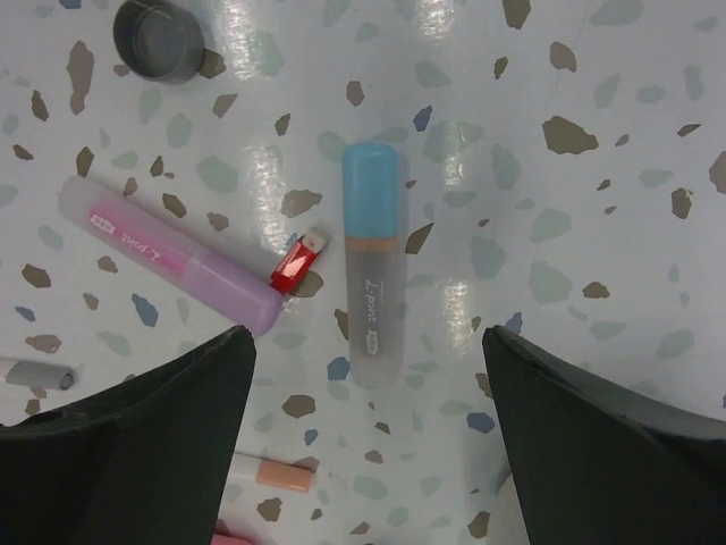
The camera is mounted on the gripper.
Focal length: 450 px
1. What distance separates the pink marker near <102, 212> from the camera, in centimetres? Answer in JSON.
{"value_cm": 20}
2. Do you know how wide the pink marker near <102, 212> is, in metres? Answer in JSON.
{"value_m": 0.02}
